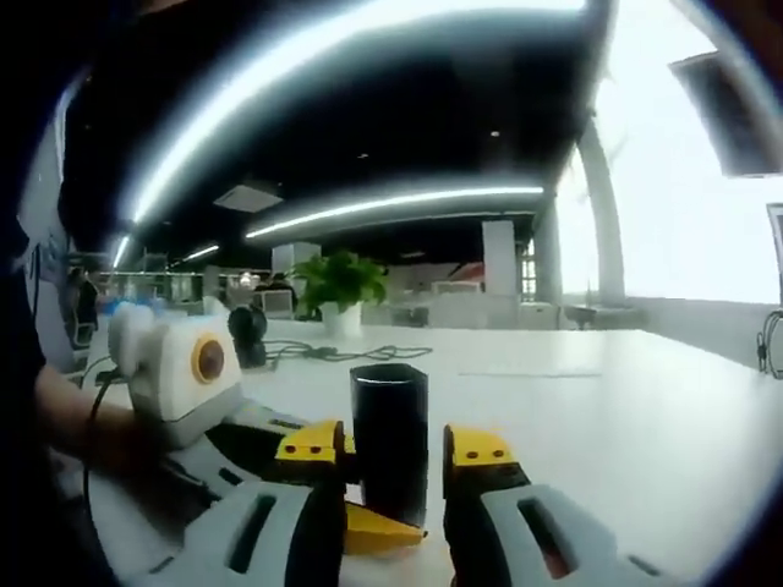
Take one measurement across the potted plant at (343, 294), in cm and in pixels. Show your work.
Actual size ≈ 30.5 cm
Edges: (300, 301), (385, 288)
Size in pixels = sqrt((385 - 300)^2 + (301 - 288)^2) = 86 px
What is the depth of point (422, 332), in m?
0.993
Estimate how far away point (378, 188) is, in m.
3.695
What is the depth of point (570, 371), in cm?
40.7
